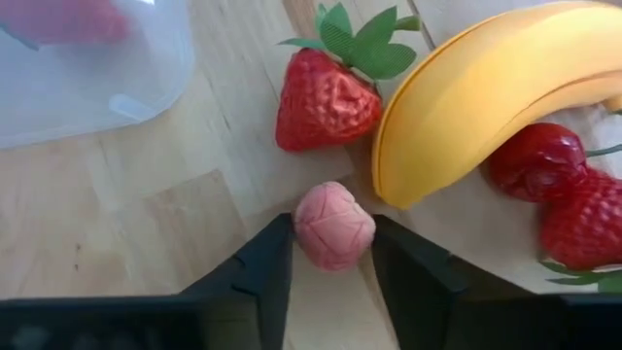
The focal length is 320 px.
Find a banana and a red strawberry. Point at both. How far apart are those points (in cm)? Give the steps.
Banana: pixel (530, 64), depth: about 8.3 cm
Red strawberry: pixel (331, 103), depth: about 8.6 cm
Difference in the image plane: about 5.4 cm
Depth difference = 8.6 - 8.3 = 0.3 cm
Distance = sqrt(difference in the image plane^2 + depth difference^2) = sqrt(5.4^2 + 0.3^2) = 5.4 cm
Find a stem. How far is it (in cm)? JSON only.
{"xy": [593, 154], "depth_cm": 11.5}
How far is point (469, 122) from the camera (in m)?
0.084
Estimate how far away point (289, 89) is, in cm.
9.2
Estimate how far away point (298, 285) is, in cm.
11.0
